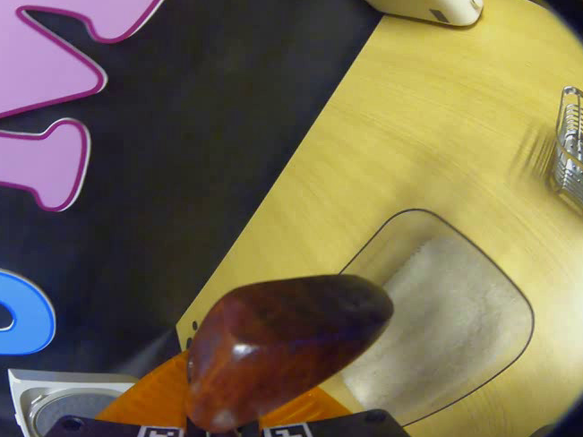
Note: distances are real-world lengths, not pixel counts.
1. What's the as-the-crow-flies distance from the spot at 213,63 to the spot at 79,124? No need to be exact. Use a full sentence.
A string stretched from the spot at 213,63 to the spot at 79,124 would measure 178 mm.
2. Please tell me the depth of the spot at 34,57 as seen from the camera. No need to be exact. Use a full sentence.
Seen from the camera, the spot at 34,57 lies at a depth of 145 mm.
3. How far is the spot at 388,141 from where the picture was taken? No need to be exact. Tell me briefly.
The spot at 388,141 sits 398 mm from the camera.
4. Which of these two is further from the camera: the spot at 213,63, the spot at 79,124? Use a full sentence.
Between the spot at 213,63 and the spot at 79,124, the object deeper in the scene is the spot at 213,63.
5. For this image, determine the depth of the spot at 149,297. No need to be exact. Use a full sentence.
Seen from the camera, the spot at 149,297 lies at a depth of 465 mm.
